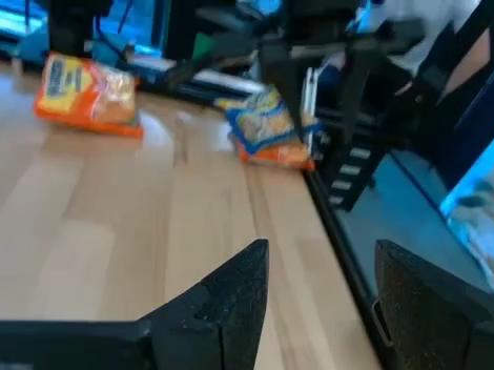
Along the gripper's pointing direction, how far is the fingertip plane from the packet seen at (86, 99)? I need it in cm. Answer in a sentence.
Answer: Looking down the gripper's axis, the fingertips are behind the packet seen at (86, 99) by 33.3 cm.
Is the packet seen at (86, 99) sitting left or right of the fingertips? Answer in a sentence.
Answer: To grasp the packet seen at (86, 99), the jaws have to slide left.
